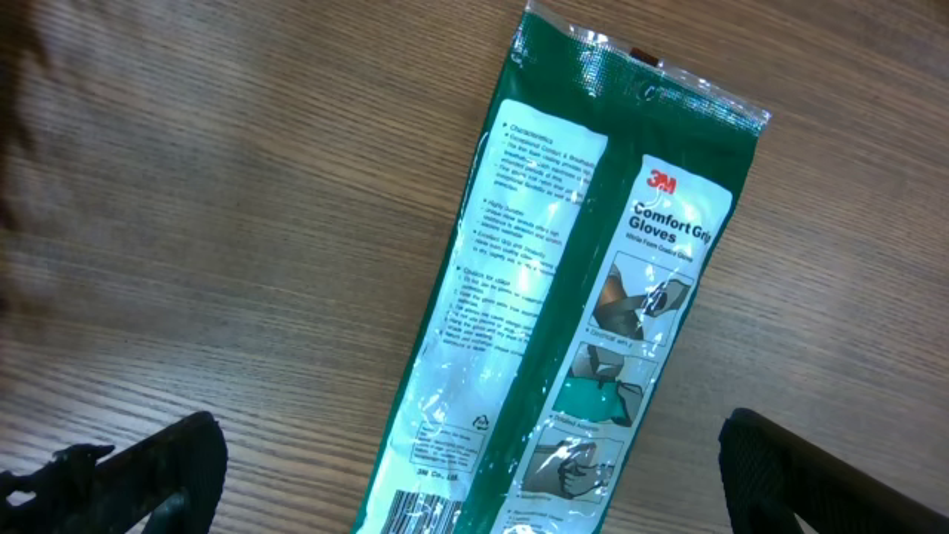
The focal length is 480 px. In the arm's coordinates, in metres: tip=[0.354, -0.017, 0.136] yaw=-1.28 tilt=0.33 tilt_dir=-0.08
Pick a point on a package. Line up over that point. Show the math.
Package: at (611, 163)
Spot straight below the gripper: (437, 297)
Offset right in the image ~ 0.081 m
Offset up in the image ~ 0.064 m
Image right, in the arm's axes = (cos(yaw), sin(yaw)) = (cos(-1.28), sin(-1.28)) = (0.287, -0.958)
Image up, in the arm's axes = (-sin(yaw), cos(yaw)) = (0.958, 0.287)
Move = offset right * image right + offset up * image up = 0.081 * (0.287, -0.958) + 0.064 * (0.958, 0.287) = (0.085, -0.059) m
Goal = tip + move = (0.354, -0.017) + (0.085, -0.059) = (0.439, -0.076) m
Length of the move = sqrt(0.085**2 + (-0.059)**2) = 0.103 m
Lined up before the move (within 0.02 m)? 0.103 >= 0.02, so no
